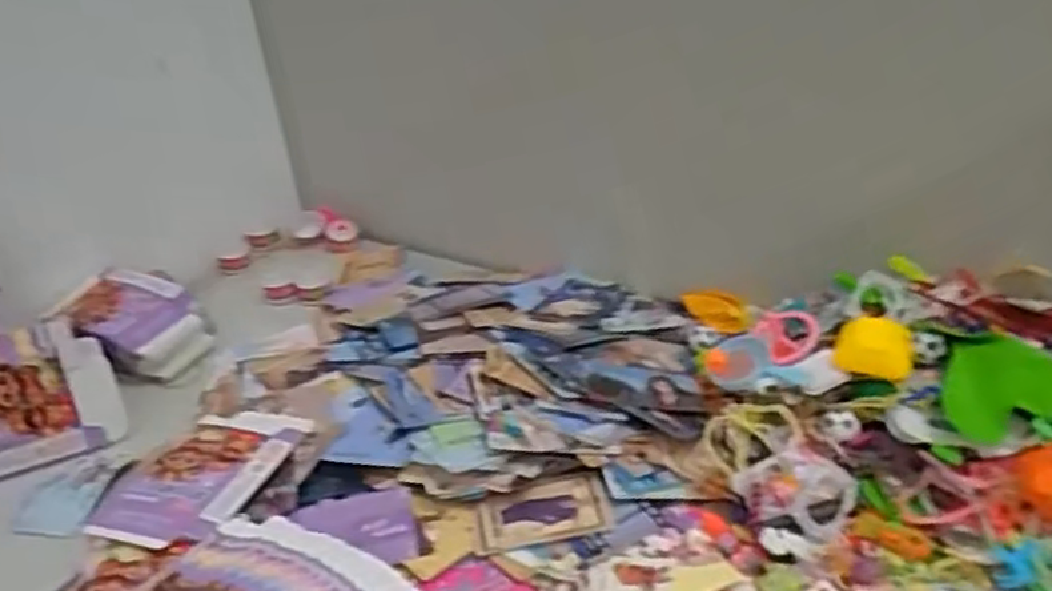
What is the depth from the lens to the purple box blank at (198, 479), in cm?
60.4
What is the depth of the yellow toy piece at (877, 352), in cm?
58.2
